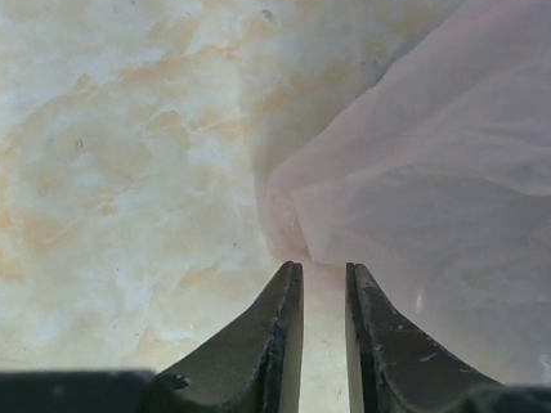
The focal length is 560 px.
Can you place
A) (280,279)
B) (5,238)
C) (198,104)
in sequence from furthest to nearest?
(198,104) > (5,238) > (280,279)

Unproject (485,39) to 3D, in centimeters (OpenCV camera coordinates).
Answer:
(10.2, -8.1, 26.0)

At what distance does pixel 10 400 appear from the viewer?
0.118ft

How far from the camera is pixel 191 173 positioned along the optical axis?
9.85 inches

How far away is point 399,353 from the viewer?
0.303 feet

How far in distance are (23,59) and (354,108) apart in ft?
0.476

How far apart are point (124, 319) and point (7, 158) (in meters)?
0.081

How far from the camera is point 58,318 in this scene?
23.6 cm

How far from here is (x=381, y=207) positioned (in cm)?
25.0

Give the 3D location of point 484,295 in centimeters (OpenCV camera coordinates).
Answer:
(9.6, 4.1, 24.6)

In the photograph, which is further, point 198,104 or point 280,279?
point 198,104

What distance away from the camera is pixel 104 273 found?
0.790 ft

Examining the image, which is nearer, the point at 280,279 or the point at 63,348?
the point at 280,279

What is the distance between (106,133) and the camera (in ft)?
0.790

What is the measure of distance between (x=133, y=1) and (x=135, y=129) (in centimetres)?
5.5

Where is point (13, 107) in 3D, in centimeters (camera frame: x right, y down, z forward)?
(-10.4, -4.0, 23.1)

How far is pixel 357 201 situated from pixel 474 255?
0.059 metres

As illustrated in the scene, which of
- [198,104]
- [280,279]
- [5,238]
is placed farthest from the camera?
[198,104]

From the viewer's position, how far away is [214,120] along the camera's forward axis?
25.3cm

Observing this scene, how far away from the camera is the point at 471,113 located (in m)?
0.254

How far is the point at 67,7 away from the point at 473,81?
18.3 cm

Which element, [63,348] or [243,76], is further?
[243,76]

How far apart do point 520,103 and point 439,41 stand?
2.12 inches
